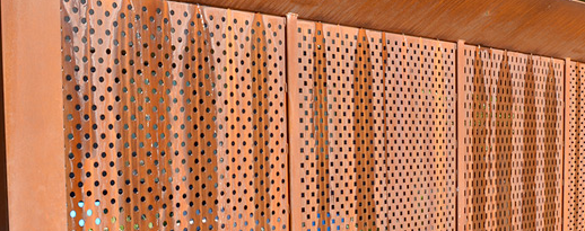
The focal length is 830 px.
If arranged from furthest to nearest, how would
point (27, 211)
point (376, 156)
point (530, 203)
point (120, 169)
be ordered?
point (530, 203) > point (376, 156) > point (120, 169) > point (27, 211)

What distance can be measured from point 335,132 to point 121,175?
1.77m

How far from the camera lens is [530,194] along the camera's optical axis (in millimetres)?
7473

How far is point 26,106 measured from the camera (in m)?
3.51

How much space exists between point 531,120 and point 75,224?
189 inches

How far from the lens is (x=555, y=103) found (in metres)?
7.83

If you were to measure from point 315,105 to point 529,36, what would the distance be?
2.68 m

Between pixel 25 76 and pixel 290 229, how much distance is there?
2.10 meters

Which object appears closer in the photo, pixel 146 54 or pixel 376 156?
pixel 146 54

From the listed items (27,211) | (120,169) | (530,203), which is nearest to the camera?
(27,211)

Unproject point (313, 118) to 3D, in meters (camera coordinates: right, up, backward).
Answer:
(0.14, -0.02, -5.37)

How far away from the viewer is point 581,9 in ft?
23.6

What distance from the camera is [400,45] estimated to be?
6.06 meters

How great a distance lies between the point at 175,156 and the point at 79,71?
28.1 inches

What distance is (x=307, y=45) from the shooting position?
17.4 ft

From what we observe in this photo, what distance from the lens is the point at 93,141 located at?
4035 mm

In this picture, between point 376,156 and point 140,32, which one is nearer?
point 140,32

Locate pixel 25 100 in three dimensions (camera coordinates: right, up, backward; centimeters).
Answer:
(-108, 6, -351)

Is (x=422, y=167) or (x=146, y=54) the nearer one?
(x=146, y=54)

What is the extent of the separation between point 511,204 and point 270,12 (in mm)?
3332

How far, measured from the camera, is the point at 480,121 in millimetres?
6862

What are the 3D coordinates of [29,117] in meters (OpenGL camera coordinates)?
(-1.07, -0.01, -3.51)

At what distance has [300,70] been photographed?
5.26m
